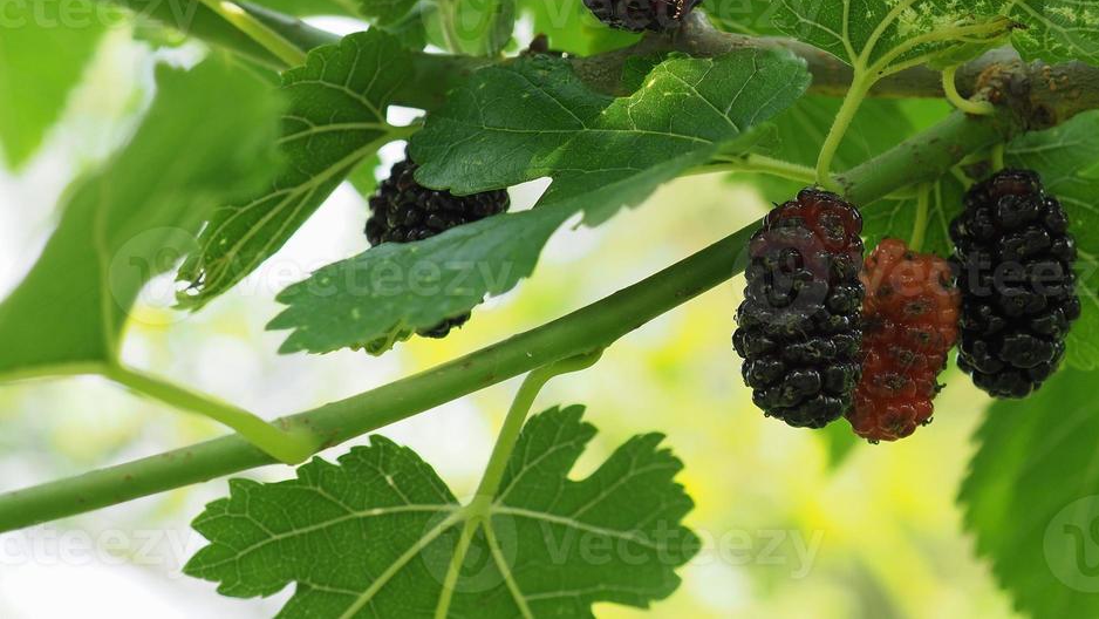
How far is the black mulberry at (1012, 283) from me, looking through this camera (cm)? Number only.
23.0
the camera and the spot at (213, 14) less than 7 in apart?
Nope.
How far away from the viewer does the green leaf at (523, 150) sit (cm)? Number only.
22.2
